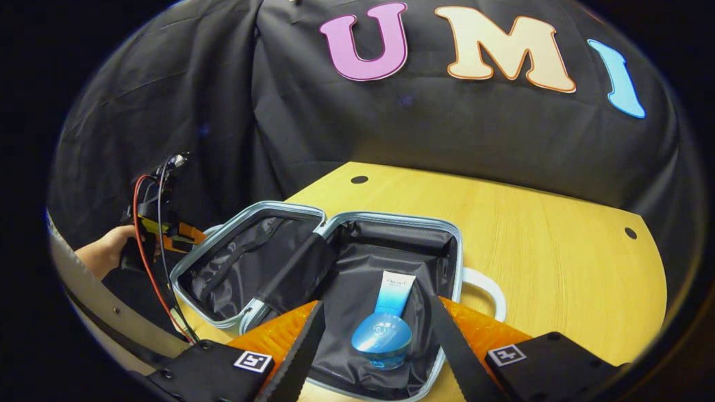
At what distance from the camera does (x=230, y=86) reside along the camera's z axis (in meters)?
0.625

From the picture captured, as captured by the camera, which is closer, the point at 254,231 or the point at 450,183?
the point at 254,231

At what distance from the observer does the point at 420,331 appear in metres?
0.215

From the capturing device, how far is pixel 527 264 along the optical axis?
0.295 m

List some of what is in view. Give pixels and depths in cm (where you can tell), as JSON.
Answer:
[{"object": "open suitcase", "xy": [341, 217], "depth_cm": 39.4}, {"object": "white-and-blue tube", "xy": [394, 292], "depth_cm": 26.9}, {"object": "round blue jar", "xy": [382, 335]}]

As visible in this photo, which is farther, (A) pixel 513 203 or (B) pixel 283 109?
(B) pixel 283 109

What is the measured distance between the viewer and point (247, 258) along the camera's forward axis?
1.232 feet

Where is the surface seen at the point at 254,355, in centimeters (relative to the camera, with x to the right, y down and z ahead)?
(-4.5, 7.1, 6.1)

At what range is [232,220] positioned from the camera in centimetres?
44.7

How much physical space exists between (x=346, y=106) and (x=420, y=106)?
0.772ft

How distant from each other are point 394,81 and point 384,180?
340 millimetres

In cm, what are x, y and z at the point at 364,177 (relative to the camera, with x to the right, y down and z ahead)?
(2.2, -8.3, 68.6)

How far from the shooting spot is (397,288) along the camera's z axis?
272 millimetres

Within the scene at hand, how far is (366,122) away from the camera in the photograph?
0.646 m

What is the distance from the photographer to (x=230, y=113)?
672 mm

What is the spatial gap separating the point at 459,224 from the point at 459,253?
0.577 feet

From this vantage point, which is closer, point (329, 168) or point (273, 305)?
point (273, 305)

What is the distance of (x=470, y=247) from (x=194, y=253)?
1.890 ft
